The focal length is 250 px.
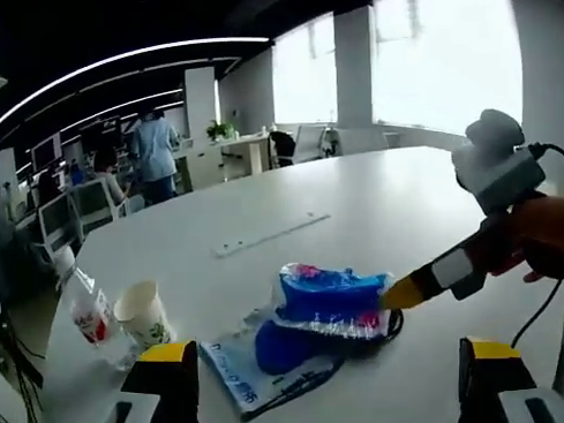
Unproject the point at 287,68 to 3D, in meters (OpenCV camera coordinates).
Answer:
(0.007, -2.606, 3.894)

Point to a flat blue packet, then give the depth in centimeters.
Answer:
(248, 370), 22.9 centimeters

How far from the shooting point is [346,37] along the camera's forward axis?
100.96 inches

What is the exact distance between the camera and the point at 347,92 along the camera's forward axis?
290.1cm

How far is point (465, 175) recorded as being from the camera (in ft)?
0.469

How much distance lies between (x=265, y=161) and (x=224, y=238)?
3633 mm

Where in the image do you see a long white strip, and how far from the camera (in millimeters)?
(272,233), 549 millimeters

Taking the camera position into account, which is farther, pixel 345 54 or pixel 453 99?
pixel 345 54

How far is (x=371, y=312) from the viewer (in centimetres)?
23.8

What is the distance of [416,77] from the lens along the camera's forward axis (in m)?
2.029

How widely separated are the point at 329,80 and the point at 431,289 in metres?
3.640

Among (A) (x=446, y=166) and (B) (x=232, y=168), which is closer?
(A) (x=446, y=166)

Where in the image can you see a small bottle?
(84, 309)

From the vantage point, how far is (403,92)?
2.250 meters

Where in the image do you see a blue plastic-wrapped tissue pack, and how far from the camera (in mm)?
(326, 299), 263 mm

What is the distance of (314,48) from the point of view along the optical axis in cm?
320.5

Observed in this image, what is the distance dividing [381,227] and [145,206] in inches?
101.26

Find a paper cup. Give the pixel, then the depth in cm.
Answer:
(144, 316), 23.3 cm

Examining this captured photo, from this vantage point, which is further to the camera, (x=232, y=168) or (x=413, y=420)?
(x=232, y=168)

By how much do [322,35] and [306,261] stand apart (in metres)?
3.786

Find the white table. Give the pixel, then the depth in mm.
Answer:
(413, 198), 662 mm

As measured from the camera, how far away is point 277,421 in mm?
171

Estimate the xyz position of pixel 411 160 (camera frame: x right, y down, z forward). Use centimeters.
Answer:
(69.6, -29.8, 118.9)
